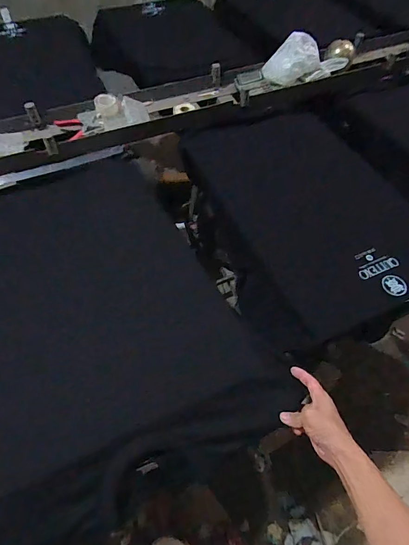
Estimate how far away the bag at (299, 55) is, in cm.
106.3
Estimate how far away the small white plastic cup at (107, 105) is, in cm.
96.8
